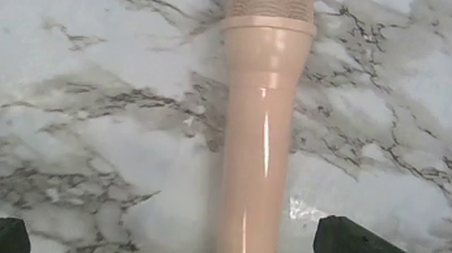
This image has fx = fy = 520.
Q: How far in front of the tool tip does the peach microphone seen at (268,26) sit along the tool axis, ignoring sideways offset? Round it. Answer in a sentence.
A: In the pointing direction, the distance still to close between the jaws and the peach microphone seen at (268,26) is 13 centimetres.
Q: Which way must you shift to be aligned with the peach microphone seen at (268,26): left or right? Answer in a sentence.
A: Aligning the TCP with the peach microphone seen at (268,26) requires a shift to the right.
